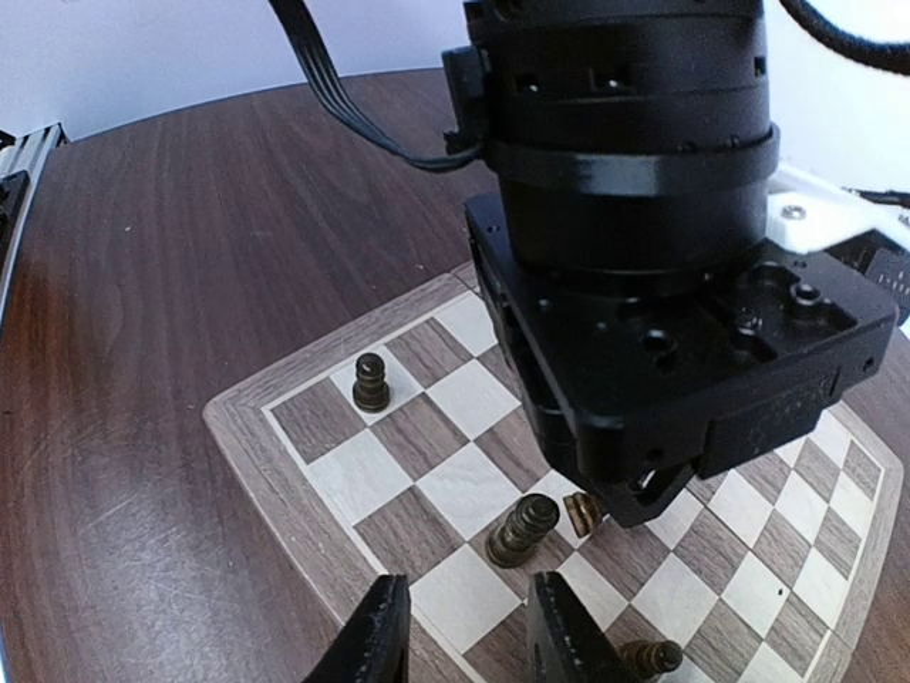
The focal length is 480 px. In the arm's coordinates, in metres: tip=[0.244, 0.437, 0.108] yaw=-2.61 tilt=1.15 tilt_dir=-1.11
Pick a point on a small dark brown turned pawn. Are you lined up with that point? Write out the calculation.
Small dark brown turned pawn: pixel (371, 387)
Going straight down, the gripper lands at: (442, 633)
Error right in the image ≈ -0.030 m
Error up in the image ≈ 0.089 m
Image right, in the arm's axes = (cos(yaw), sin(yaw)) = (cos(-2.61), sin(-2.61)) = (-0.862, -0.507)
Image up, in the arm's axes = (-sin(yaw), cos(yaw)) = (0.507, -0.862)
Move = error right × image right + error up × image up = -0.030 × (-0.862, -0.507) + 0.089 × (0.507, -0.862) = (0.071, -0.062) m
Target = tip + move = (0.244, 0.437) + (0.071, -0.062) = (0.315, 0.375) m
Length of the move = √(0.071² + (-0.062)²) = 0.094 m
Lined up (within 0.02 m)? 0.094 ≥ 0.02, so no
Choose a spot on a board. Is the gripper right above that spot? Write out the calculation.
Board: pixel (757, 569)
Going straight down, the gripper lands at: (442, 633)
Error right in the image ≈ 0.137 m
Error up in the image ≈ 0.014 m
Image right, in the arm's axes = (cos(yaw), sin(yaw)) = (cos(-2.61), sin(-2.61)) = (-0.862, -0.507)
Image up, in the arm's axes = (-sin(yaw), cos(yaw)) = (0.507, -0.862)
Move = error right × image right + error up × image up = 0.137 × (-0.862, -0.507) + 0.014 × (0.507, -0.862) = (-0.111, -0.082) m
Target = tip + move = (0.244, 0.437) + (-0.111, -0.082) = (0.133, 0.355) m
Length of the move = √((-0.111)² + (-0.082)²) = 0.138 m
Lined up (within 0.02 m)? 0.138 ≥ 0.02, so no
